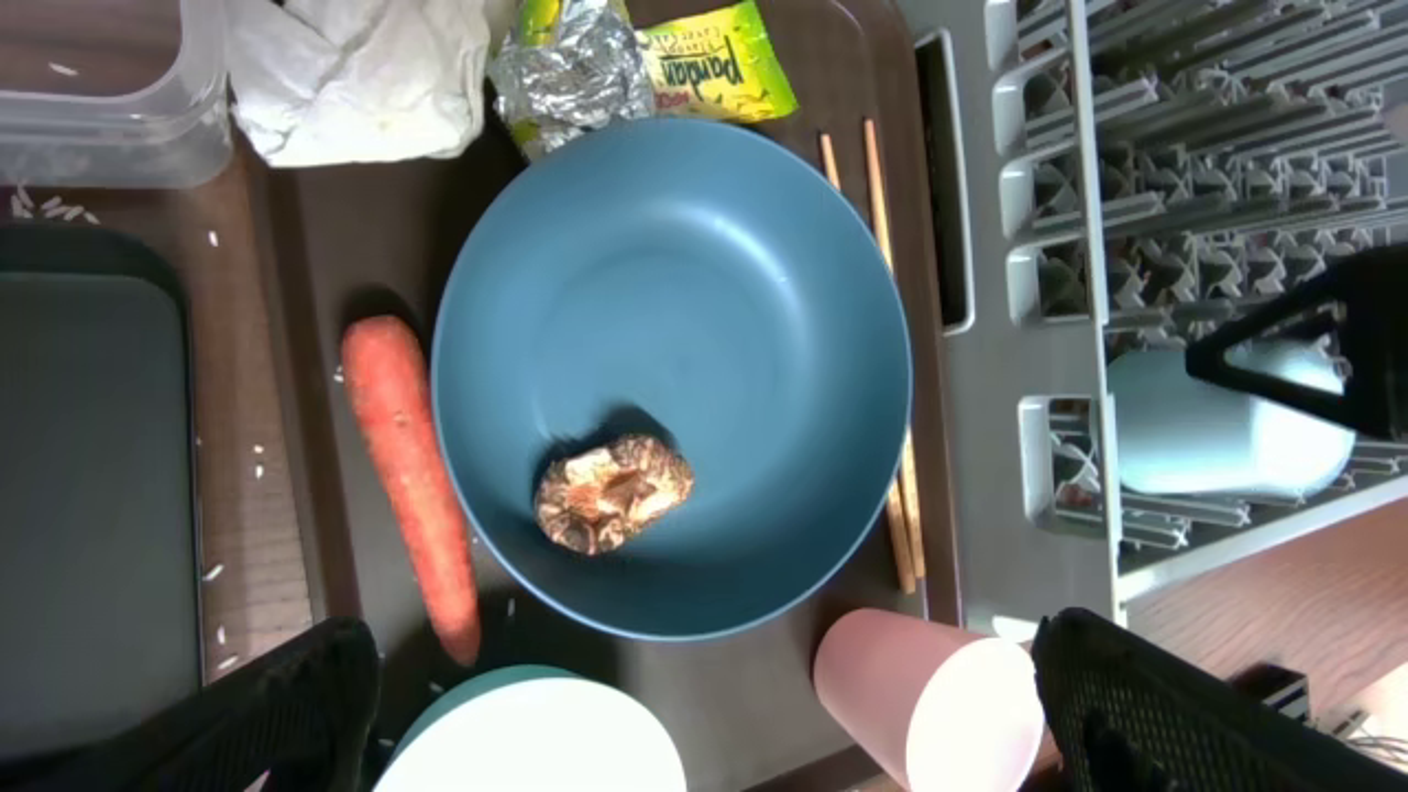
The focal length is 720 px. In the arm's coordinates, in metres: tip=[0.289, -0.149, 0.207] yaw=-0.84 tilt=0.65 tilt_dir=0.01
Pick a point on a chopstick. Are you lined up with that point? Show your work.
Chopstick: pixel (907, 559)
Spot straight below the gripper: (485, 495)
Error right in the picture ≈ 0.221 m
Error up in the picture ≈ -0.047 m
Picture right, in the arm's axes = (cos(yaw), sin(yaw)) = (cos(-0.84), sin(-0.84)) = (0.667, -0.745)
Picture up, in the arm's axes = (-sin(yaw), cos(yaw)) = (0.745, 0.667)
Move = error right × picture right + error up × picture up = 0.221 × (0.667, -0.745) + (-0.047) × (0.745, 0.667) = (0.112, -0.196) m
Target = tip + move = (0.289, -0.149) + (0.112, -0.196) = (0.401, -0.345) m
Length of the move = √(0.112² + (-0.196)²) = 0.226 m
Lined up (within 0.02 m)? 0.226 ≥ 0.02, so no
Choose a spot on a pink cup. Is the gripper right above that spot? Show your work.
Pink cup: pixel (927, 685)
Spot straight below the gripper: (485, 495)
Error right in the picture ≈ 0.161 m
Error up in the picture ≈ -0.076 m
Picture right, in the arm's axes = (cos(yaw), sin(yaw)) = (cos(-0.84), sin(-0.84)) = (0.667, -0.745)
Picture up, in the arm's axes = (-sin(yaw), cos(yaw)) = (0.745, 0.667)
Move = error right × picture right + error up × picture up = 0.161 × (0.667, -0.745) + (-0.076) × (0.745, 0.667) = (0.051, -0.171) m
Target = tip + move = (0.289, -0.149) + (0.051, -0.171) = (0.340, -0.320) m
Length of the move = √(0.051² + (-0.171)²) = 0.178 m
Lined up (within 0.02 m)? 0.178 ≥ 0.02, so no
